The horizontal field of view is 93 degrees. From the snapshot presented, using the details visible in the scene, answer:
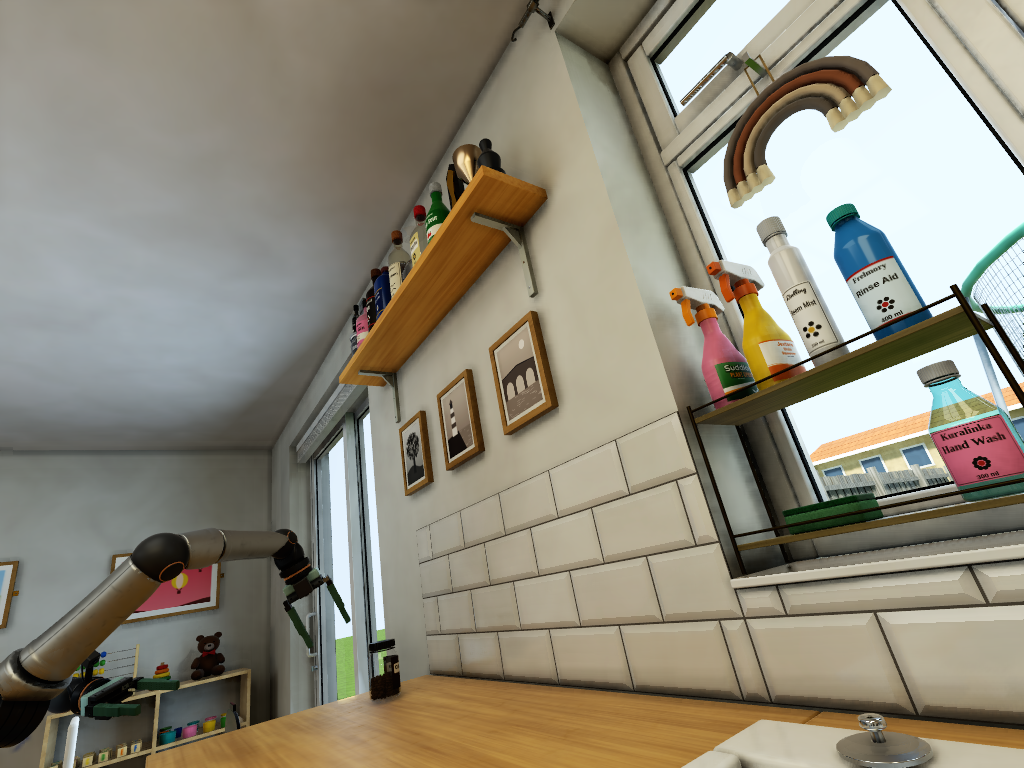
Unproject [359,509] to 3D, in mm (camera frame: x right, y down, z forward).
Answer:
(-818, 673, 2592)

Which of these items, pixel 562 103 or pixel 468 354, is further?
pixel 468 354

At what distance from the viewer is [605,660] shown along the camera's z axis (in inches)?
33.11

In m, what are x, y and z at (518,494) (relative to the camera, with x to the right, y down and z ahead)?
(0.015, 0.248, 1.086)

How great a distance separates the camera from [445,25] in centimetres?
121.2

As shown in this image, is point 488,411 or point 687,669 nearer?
point 687,669

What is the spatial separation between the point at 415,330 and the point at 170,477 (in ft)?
9.753

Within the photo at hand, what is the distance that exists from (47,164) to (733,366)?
1859 millimetres

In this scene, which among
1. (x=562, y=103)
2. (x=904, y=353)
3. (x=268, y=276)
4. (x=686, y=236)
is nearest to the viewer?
(x=904, y=353)

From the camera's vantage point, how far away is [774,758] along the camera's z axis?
0.431 meters

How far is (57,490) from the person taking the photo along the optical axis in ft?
10.088

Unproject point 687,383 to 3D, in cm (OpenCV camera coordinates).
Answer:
(29.5, -0.1, 81.3)

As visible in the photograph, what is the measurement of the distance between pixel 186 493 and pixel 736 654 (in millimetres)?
3851

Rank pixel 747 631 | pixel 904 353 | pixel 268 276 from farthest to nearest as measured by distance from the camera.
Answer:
1. pixel 268 276
2. pixel 747 631
3. pixel 904 353

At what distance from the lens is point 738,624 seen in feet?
2.151

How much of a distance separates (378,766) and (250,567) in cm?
337.1

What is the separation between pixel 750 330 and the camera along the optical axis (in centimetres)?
72.5

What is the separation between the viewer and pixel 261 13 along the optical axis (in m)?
1.118

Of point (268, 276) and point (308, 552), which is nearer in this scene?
point (268, 276)

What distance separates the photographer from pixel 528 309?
1120mm

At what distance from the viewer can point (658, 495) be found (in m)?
0.775

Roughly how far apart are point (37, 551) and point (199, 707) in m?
1.362

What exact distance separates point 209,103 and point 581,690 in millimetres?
1649
